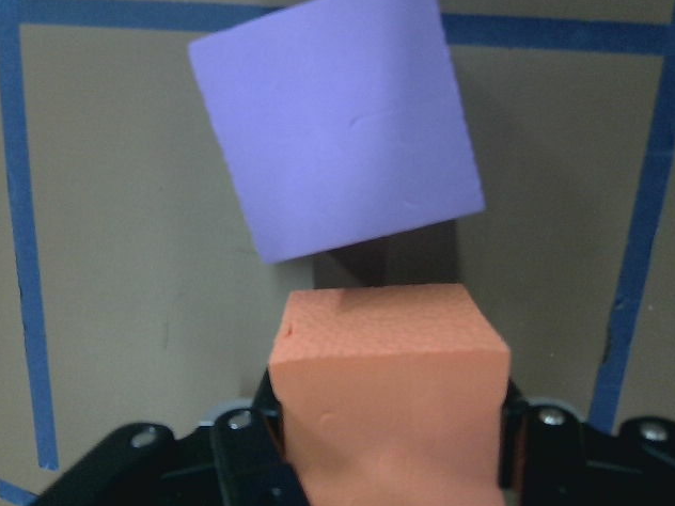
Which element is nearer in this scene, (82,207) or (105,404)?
(82,207)

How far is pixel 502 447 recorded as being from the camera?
0.098m

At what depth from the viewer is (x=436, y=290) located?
161 millimetres

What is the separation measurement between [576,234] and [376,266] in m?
0.075

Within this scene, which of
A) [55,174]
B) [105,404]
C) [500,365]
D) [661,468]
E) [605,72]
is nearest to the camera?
[661,468]

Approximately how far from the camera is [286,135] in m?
0.124

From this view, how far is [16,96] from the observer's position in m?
0.190

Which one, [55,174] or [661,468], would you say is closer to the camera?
[661,468]

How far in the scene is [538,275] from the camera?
188mm

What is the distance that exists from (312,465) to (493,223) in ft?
0.415

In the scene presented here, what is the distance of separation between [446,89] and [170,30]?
11.3 centimetres

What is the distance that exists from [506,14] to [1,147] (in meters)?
0.194

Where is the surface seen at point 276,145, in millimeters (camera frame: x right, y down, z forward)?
(-15, -27, 124)

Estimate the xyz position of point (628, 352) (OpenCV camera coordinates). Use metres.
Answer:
(0.113, 0.039, 0.192)

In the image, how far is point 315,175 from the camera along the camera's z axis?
125 mm

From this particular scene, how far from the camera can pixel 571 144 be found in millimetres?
175

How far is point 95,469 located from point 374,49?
0.348 ft

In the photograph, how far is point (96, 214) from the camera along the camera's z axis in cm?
19.9

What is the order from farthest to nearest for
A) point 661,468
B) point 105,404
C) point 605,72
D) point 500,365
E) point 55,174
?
1. point 105,404
2. point 55,174
3. point 605,72
4. point 500,365
5. point 661,468

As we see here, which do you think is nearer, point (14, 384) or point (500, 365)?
point (500, 365)

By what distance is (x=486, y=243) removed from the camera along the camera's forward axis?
0.187 meters

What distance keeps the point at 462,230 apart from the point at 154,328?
13.2 centimetres

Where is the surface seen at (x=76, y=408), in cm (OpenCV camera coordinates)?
(-11.6, 6.9, 22.4)
